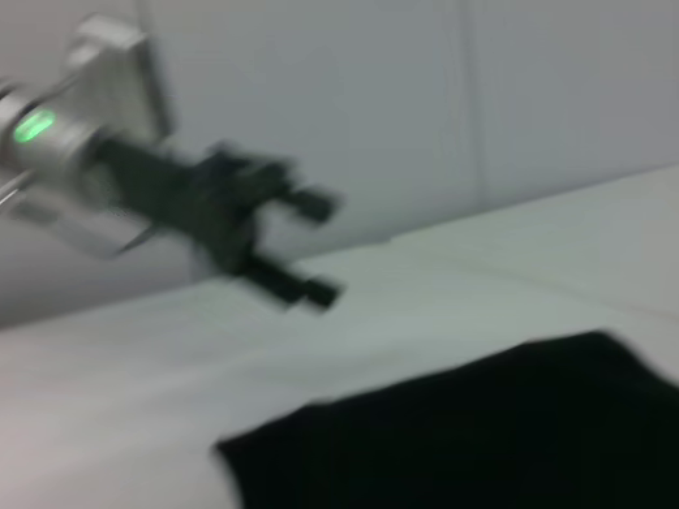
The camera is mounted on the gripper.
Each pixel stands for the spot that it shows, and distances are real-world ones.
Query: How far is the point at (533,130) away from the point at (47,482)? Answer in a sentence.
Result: The distance is about 79.4 cm.
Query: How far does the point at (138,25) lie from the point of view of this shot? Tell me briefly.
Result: Close to 83.1 cm.
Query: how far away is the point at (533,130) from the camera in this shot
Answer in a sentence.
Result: I'd say 106.3 cm.
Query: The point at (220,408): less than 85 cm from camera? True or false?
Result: True.
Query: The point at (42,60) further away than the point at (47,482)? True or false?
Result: True.
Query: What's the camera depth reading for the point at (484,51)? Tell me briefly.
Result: Depth: 100.9 cm.
